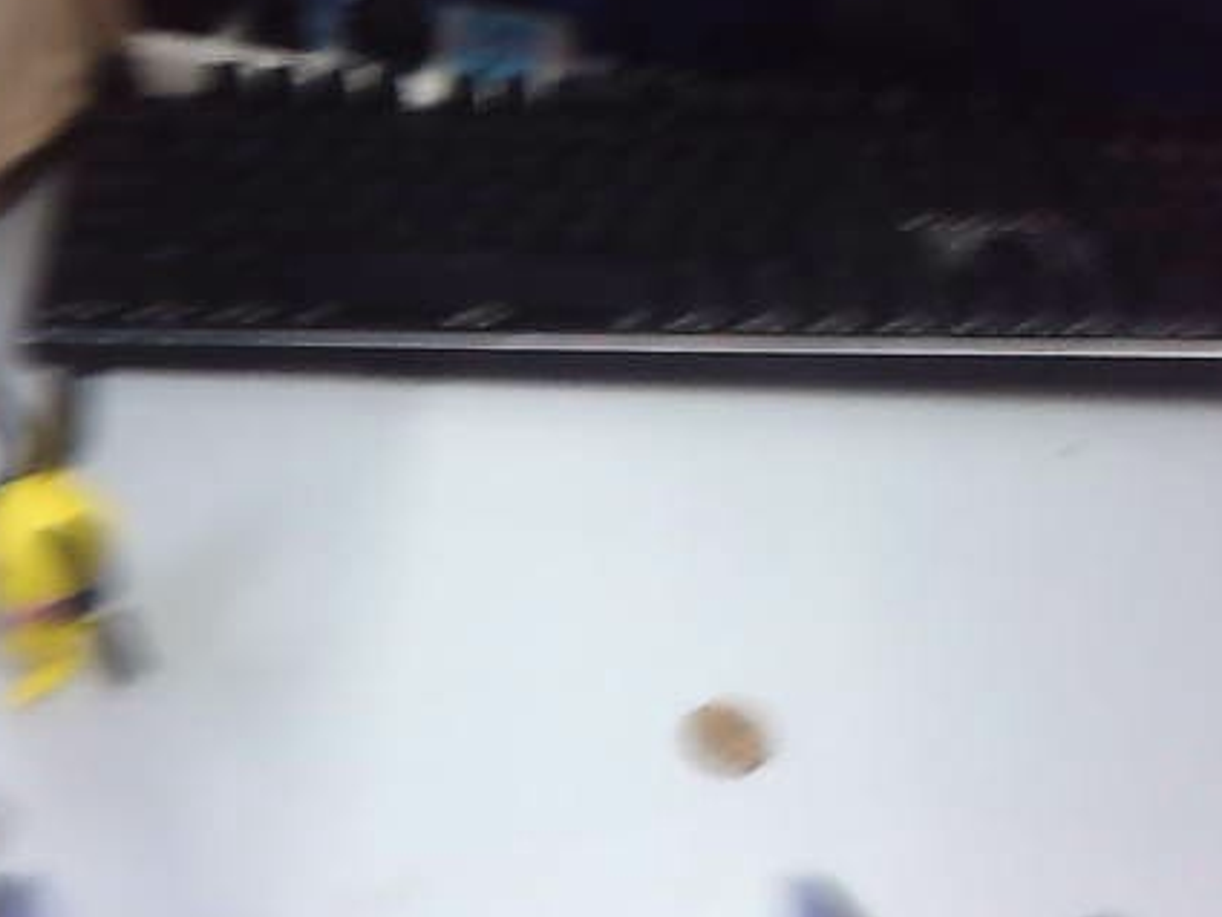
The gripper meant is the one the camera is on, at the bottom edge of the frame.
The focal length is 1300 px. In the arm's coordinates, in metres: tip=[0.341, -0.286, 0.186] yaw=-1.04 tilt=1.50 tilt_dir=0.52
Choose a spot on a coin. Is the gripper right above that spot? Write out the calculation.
Coin: at (727, 739)
Going straight down, the gripper lands: below the picture
Offset right in the picture: about 0.075 m
Offset up in the picture: about 0.159 m
Picture right, in the arm's axes = (cos(yaw), sin(yaw)) = (cos(-1.04), sin(-1.04)) = (0.506, -0.862)
Picture up, in the arm's axes = (-sin(yaw), cos(yaw)) = (0.862, 0.506)
Move = offset right * picture right + offset up * picture up = 0.075 * (0.506, -0.862) + 0.159 * (0.862, 0.506) = (0.175, 0.016) m
Target = tip + move = (0.341, -0.286) + (0.175, 0.016) = (0.516, -0.270) m
Distance to move = sqrt(0.175^2 + 0.016^2) = 0.176 m
Lined up (within 0.02 m)? 0.176 >= 0.02, so no
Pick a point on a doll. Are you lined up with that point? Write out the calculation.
Doll: at (47, 575)
Going straight down, the gripper lands: below the picture
Offset right in the picture: about -0.081 m
Offset up in the picture: about 0.148 m
Picture right, in the arm's axes = (cos(yaw), sin(yaw)) = (cos(-1.04), sin(-1.04)) = (0.506, -0.862)
Picture up, in the arm's axes = (-sin(yaw), cos(yaw)) = (0.862, 0.506)
Move = offset right * picture right + offset up * picture up = -0.081 * (0.506, -0.862) + 0.148 * (0.862, 0.506) = (0.087, 0.145) m
Target = tip + move = (0.341, -0.286) + (0.087, 0.145) = (0.428, -0.141) m
Distance to move = sqrt(0.087^2 + 0.145^2) = 0.169 m
Lined up (within 0.02 m)? 0.169 >= 0.02, so no
